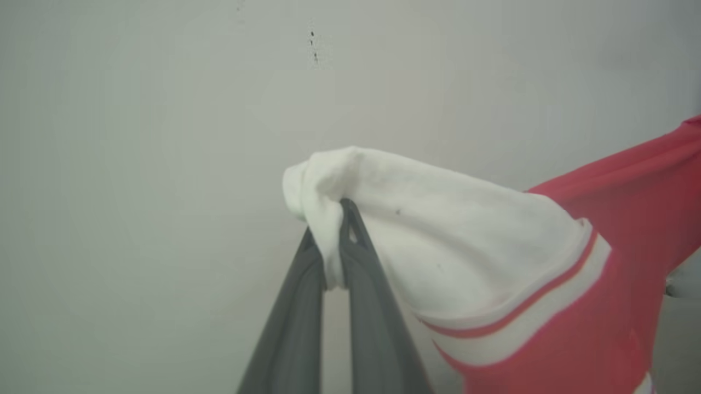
How far apart are the spot at (134, 260) and the spot at (65, 265) in real space, point to point? A rough figure will do. Answer: 8 centimeters.
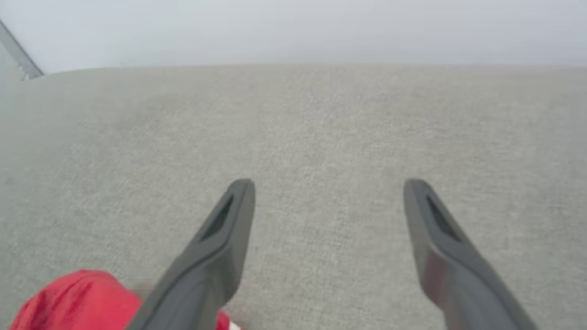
How far apart are the spot at (209, 22) and the spot at (58, 142) in real space, point to point? A rough figure will do. Answer: 36 centimeters.
